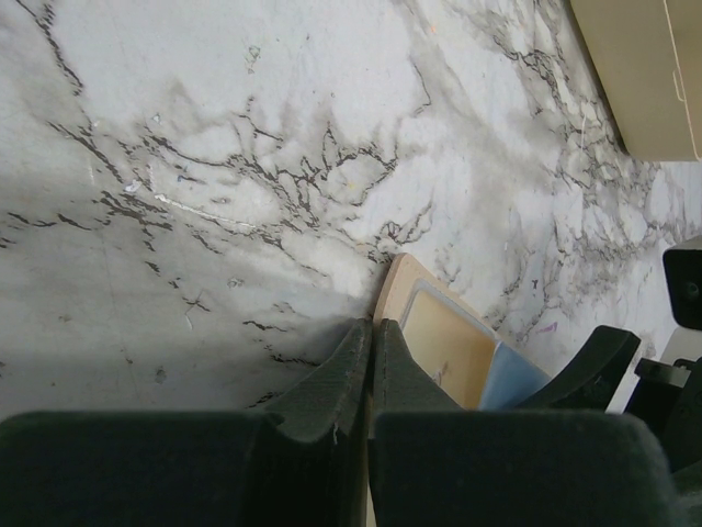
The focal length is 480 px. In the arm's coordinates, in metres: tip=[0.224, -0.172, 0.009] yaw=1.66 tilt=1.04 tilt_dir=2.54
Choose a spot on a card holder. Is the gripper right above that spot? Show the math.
Card holder: pixel (449, 346)
Going straight down, the gripper lands at: (361, 325)
Gap right in the picture ≈ 0.038 m
Gap up in the picture ≈ -0.013 m
Picture right, in the arm's axes = (cos(yaw), sin(yaw)) = (cos(1.66), sin(1.66)) = (-0.089, 0.996)
Picture up, in the arm's axes = (-sin(yaw), cos(yaw)) = (-0.996, -0.089)
Move = gap right · picture right + gap up · picture up = 0.038 · (-0.089, 0.996) + (-0.013) · (-0.996, -0.089) = (0.010, 0.039) m
Goal = tip + move = (0.224, -0.172) + (0.010, 0.039) = (0.234, -0.133) m
Distance to move = √(0.010² + 0.039²) = 0.040 m
Lined up (within 0.02 m)? 0.040 ≥ 0.02, so no
